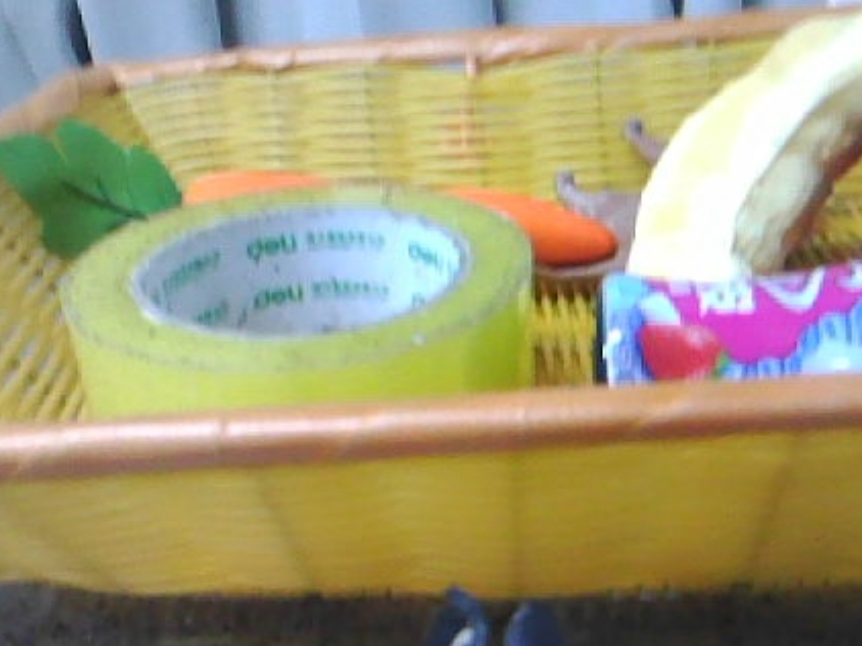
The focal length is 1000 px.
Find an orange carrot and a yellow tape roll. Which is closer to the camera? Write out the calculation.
Orange carrot: at (568, 238), depth ≈ 33.4 cm
Yellow tape roll: at (356, 291), depth ≈ 28.8 cm
Compare the depths: 28.8 < 33.4
Answer: yellow tape roll
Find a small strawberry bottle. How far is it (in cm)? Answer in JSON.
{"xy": [858, 315], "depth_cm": 21.2}
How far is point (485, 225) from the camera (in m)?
0.259
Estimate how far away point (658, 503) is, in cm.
17.2
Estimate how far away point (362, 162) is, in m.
0.402
